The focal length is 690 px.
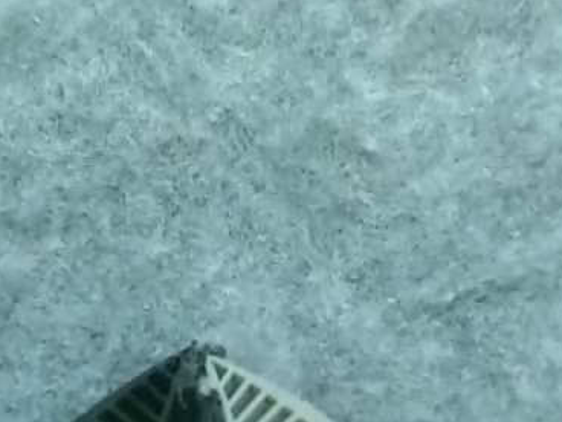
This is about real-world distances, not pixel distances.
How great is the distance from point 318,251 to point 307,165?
0.69 inches

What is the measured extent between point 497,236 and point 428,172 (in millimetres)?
19

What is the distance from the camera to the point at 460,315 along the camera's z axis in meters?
0.138

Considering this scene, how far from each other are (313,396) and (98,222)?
0.179 feet

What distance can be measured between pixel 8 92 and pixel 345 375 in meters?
0.088

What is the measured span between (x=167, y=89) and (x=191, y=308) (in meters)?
0.045

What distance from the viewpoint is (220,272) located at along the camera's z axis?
0.136m

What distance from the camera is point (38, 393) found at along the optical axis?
129 millimetres

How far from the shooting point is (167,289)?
0.440ft

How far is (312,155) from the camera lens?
0.141m

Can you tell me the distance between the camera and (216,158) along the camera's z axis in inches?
5.49

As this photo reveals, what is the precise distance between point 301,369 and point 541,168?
2.50 inches

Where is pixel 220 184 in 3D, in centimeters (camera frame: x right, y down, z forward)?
(-1.2, -0.5, 13.9)

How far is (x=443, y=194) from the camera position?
14.2 cm

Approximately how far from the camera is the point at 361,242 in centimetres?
13.9

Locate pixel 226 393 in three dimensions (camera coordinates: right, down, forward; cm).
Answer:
(-0.9, 3.1, 11.5)

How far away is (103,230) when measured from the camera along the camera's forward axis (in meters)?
0.135

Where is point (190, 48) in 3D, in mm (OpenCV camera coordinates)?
(-19, -33, 143)
